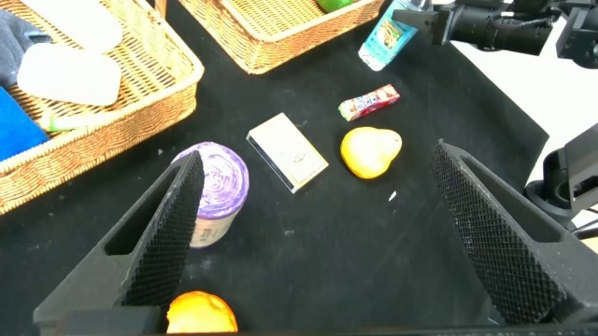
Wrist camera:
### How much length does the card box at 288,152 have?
9.6 cm

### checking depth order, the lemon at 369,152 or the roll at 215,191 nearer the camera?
the roll

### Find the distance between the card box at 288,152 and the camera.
38.6 cm

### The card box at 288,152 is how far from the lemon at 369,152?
10.8 cm

